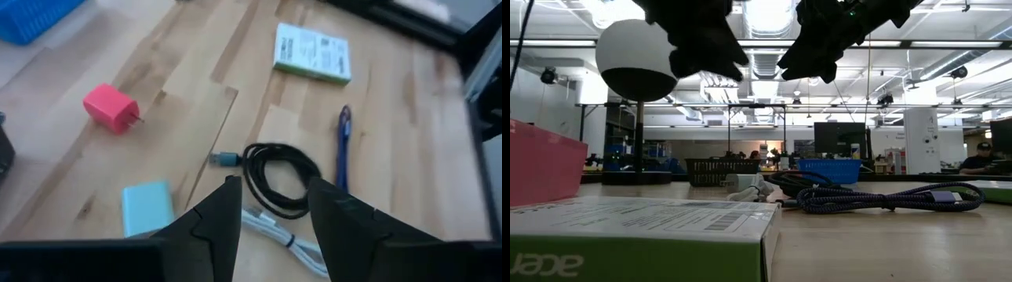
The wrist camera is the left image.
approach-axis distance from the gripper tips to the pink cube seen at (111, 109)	0.147 m.
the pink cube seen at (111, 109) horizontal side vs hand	Left.
